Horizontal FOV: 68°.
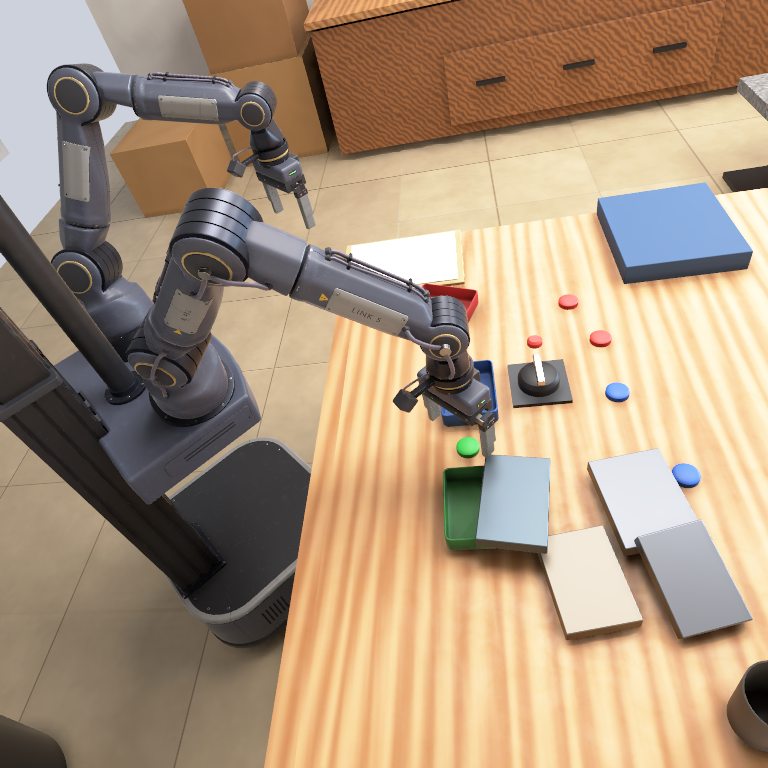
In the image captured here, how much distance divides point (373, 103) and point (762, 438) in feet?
9.923

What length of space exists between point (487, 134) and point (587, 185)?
34.77 inches

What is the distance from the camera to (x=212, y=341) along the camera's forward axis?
1215 millimetres

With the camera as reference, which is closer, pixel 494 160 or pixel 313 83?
pixel 494 160

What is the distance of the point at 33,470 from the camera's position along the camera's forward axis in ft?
7.293

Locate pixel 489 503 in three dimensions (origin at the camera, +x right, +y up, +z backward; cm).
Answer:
(15.7, -17.8, -84.3)

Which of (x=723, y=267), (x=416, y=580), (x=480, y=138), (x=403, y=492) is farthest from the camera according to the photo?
(x=480, y=138)

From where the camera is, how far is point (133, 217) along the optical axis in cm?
360.9

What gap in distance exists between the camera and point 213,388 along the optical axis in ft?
3.356

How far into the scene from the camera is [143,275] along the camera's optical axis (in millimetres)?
3087

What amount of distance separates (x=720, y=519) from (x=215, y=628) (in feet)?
3.859

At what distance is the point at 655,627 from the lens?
73.7 cm

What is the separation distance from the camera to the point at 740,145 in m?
2.813

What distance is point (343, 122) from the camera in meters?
3.380

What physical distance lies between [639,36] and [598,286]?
253.1 centimetres

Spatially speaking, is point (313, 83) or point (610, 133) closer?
point (610, 133)

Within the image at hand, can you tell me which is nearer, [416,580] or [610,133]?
[416,580]

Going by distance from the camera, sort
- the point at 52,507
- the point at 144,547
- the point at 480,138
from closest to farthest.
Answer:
the point at 144,547 < the point at 52,507 < the point at 480,138

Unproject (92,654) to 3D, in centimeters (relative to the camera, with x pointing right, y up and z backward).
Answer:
(-85.2, -79.1, -165.4)

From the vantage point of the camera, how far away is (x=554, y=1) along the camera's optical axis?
2.885 metres

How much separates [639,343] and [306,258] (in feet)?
2.310

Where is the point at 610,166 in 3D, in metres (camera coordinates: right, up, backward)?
(1.167, 1.121, -2.916)

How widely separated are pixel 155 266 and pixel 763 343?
2928mm
